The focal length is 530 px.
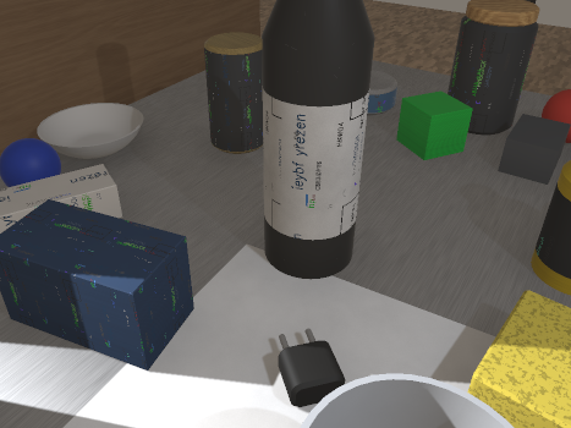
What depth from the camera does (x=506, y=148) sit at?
55.7 cm

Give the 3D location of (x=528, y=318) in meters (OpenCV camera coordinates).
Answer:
(0.156, 0.066, 0.346)

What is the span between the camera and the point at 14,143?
49.7 cm

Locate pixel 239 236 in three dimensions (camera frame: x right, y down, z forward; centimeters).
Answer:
(-4.2, 2.0, 47.4)

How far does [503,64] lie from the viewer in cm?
58.8

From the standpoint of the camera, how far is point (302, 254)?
416mm

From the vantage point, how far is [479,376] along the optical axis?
30.9cm

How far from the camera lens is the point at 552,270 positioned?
1.382 ft

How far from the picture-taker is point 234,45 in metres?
0.537

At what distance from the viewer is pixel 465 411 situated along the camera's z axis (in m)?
0.221

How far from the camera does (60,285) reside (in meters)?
0.338
